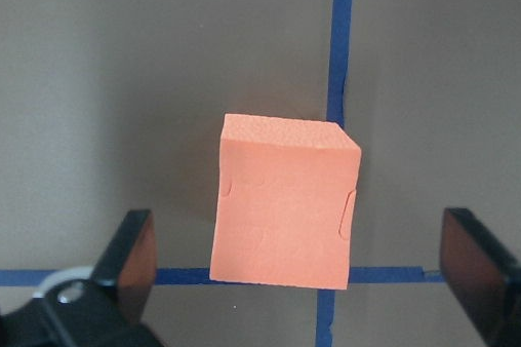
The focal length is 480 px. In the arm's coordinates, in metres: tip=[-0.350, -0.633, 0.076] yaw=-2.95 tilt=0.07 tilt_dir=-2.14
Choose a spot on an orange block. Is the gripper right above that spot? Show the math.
Orange block: pixel (288, 170)
Where the gripper would land: (288, 187)
Offset right in the picture ≈ 0.000 m
Offset up in the picture ≈ 0.007 m
Picture right, in the arm's axes = (cos(yaw), sin(yaw)) = (cos(-2.95), sin(-2.95)) = (-0.982, -0.190)
Picture up, in the arm's axes = (-sin(yaw), cos(yaw)) = (0.190, -0.982)
Move = offset right × picture right + offset up × picture up = 0.000 × (-0.982, -0.190) + 0.007 × (0.190, -0.982) = (0.001, -0.007) m
Goal = tip + move = (-0.350, -0.633) + (0.001, -0.007) = (-0.349, -0.640) m
Length of the move = √(0.001² + (-0.007)²) = 0.007 m
Lined up (within 0.02 m)? 0.007 < 0.02, so yes
